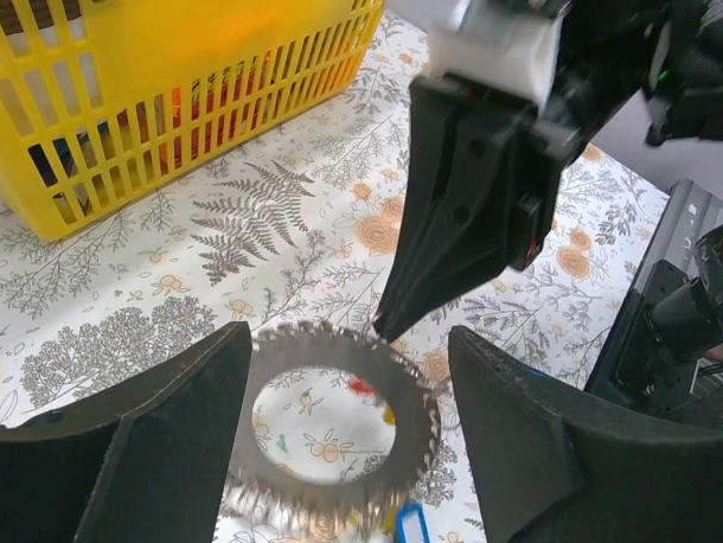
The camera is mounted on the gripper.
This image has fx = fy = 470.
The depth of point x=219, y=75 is 361mm.
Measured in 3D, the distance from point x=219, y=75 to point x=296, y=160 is 132mm.
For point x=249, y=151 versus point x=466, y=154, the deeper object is point x=249, y=151.
